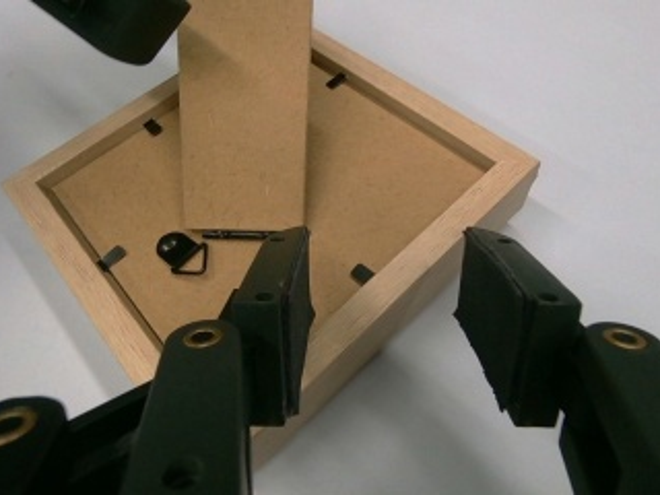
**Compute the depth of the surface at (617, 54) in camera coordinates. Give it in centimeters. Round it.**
19 cm

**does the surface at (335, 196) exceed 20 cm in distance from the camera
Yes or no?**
no

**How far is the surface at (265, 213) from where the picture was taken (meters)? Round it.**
0.13 m

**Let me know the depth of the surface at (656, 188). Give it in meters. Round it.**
0.16 m

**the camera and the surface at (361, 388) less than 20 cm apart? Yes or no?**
yes

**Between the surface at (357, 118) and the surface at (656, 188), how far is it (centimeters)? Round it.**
11 cm

